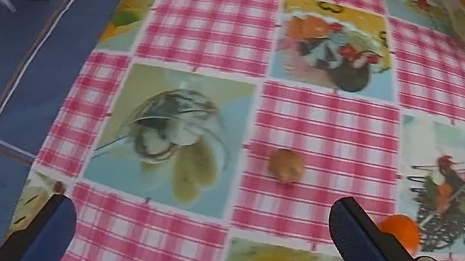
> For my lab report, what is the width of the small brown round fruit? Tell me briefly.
Edge to edge, the small brown round fruit spans 1.0 inches.
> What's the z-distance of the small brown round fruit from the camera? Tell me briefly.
From the lens, the small brown round fruit is about 8.0 inches away.
